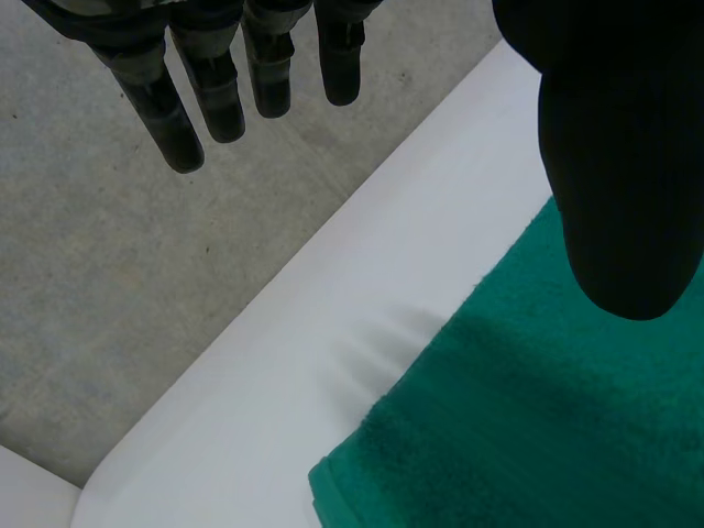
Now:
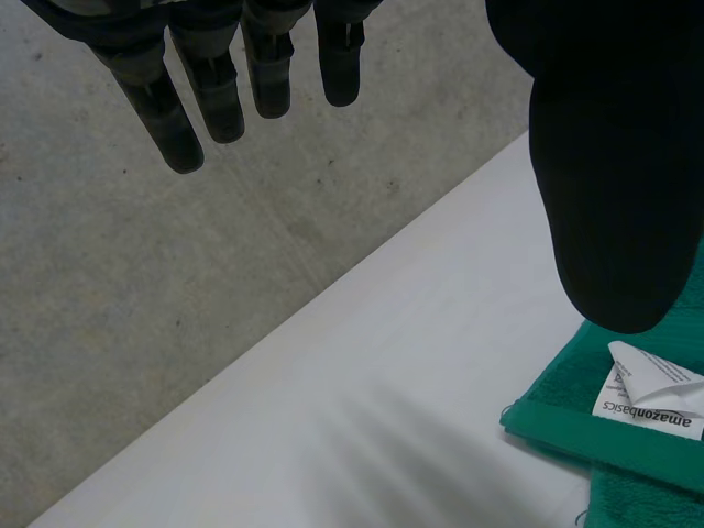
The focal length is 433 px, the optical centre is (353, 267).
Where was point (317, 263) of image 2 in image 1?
[338, 171]
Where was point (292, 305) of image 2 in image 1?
[318, 217]
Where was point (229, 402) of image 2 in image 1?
[275, 313]
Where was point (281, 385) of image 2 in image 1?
[326, 285]
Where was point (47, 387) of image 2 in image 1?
[93, 328]
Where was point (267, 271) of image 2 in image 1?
[288, 185]
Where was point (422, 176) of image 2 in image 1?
[435, 63]
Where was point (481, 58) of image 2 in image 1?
out of view
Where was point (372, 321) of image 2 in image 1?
[411, 206]
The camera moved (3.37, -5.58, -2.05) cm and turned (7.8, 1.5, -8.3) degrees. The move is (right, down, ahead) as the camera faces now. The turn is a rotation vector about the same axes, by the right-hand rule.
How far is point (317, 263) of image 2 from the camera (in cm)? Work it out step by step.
In image 1: (338, 171)
Lens distortion: small
Corrected for the turn = (338, 171) rotated by (-7.8, -1.5, 8.3) degrees = (337, 229)
Shift in y = 229 − 263 = -34 px
Pixels from centre = 229 − 267 = -38 px
Depth = (focal length × move down − pixels from centre × move ahead) / shift = (433 × (-5.58) − (-38) × (-2.05)) / (-34) = (-2416.14 − 77.9) / (-34) = -2494.04 / (-34) = 73.4 cm
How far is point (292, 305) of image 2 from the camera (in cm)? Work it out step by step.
In image 1: (318, 217)
Lens distortion: small
Corrected for the turn = (318, 217) rotated by (-7.8, -1.5, 8.3) degrees = (310, 271)
Shift in y = 271 − 305 = -34 px
Pixels from centre = 271 − 267 = 4 px
Depth = (focal length × move down − pixels from centre × move ahead) / shift = (433 × (-5.58) − 4 × (-2.05)) / (-34) = (-2416.14 − (-8.2)) / (-34) = -2407.94 / (-34) = 70.8 cm
